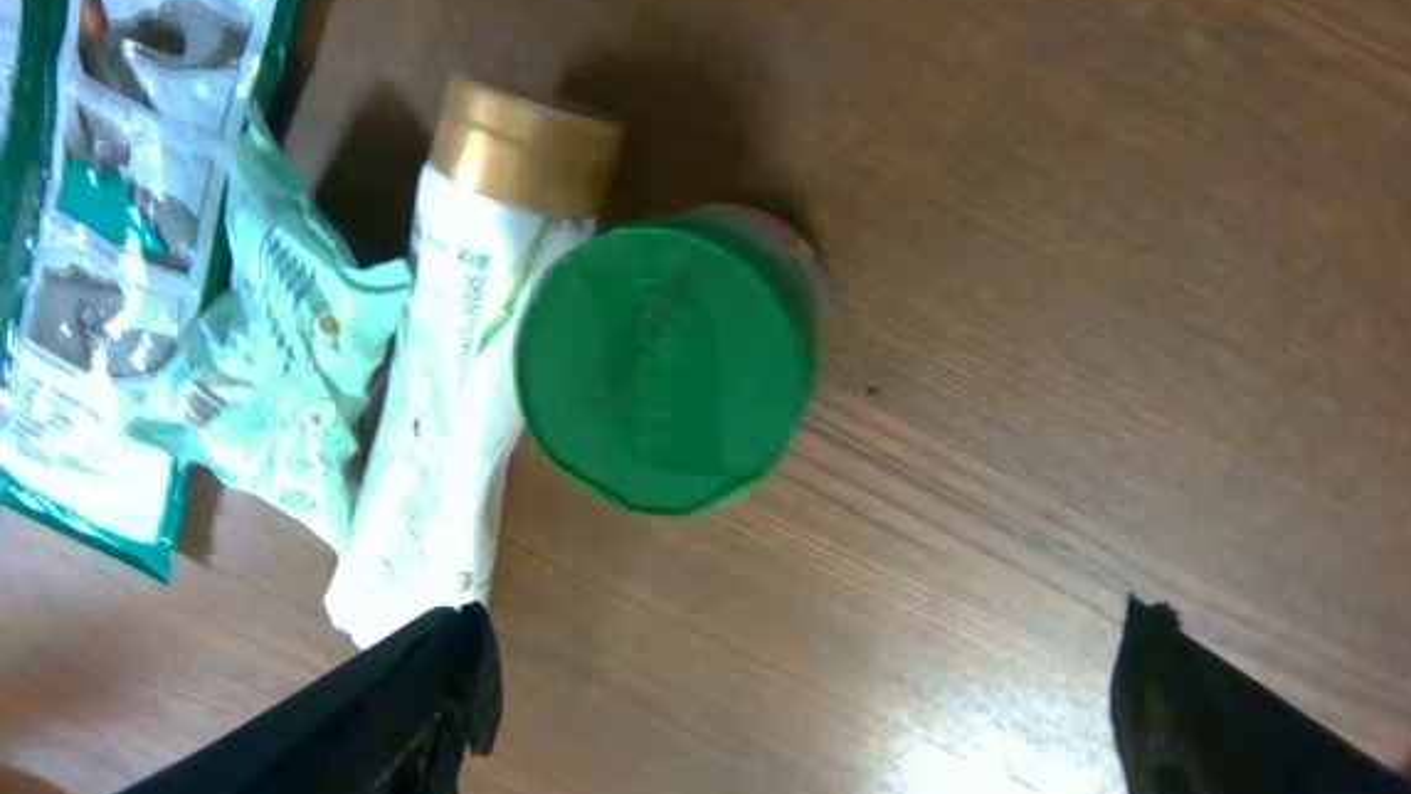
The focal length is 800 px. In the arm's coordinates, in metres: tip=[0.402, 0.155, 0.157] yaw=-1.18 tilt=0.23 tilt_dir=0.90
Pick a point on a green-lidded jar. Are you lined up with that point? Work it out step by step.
Green-lidded jar: at (672, 326)
Spot straight below the gripper: (844, 357)
Gap right in the image ~ -0.033 m
Gap up in the image ~ 0.024 m
Image right, in the arm's axes = (cos(yaw), sin(yaw)) = (cos(-1.18), sin(-1.18)) = (0.381, -0.925)
Image up, in the arm's axes = (-sin(yaw), cos(yaw)) = (0.925, 0.381)
Move = gap right * image right + gap up * image up = -0.033 * (0.381, -0.925) + 0.024 * (0.925, 0.381) = (0.010, 0.040) m
Target = tip + move = (0.402, 0.155) + (0.010, 0.040) = (0.412, 0.195) m
Length of the move = sqrt(0.010**2 + 0.040**2) = 0.041 m
Lined up (within 0.02 m)? 0.041 >= 0.02, so no
